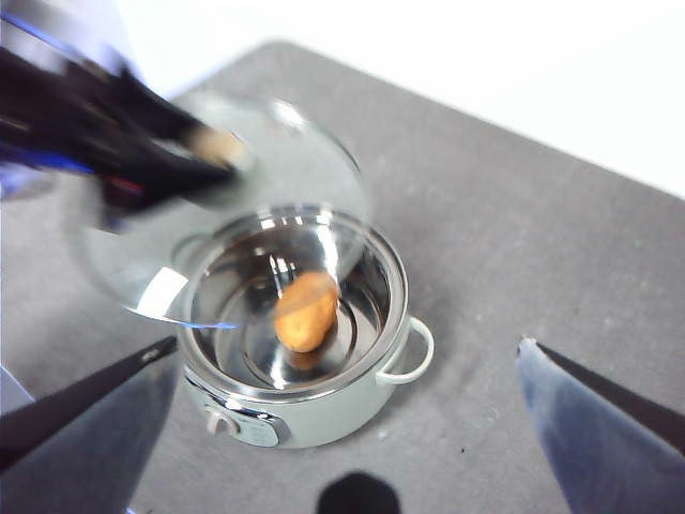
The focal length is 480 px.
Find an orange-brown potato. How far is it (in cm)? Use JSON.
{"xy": [307, 304], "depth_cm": 51.3}
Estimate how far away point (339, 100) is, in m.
0.926
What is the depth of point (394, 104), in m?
0.912
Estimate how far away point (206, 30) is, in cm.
122.4
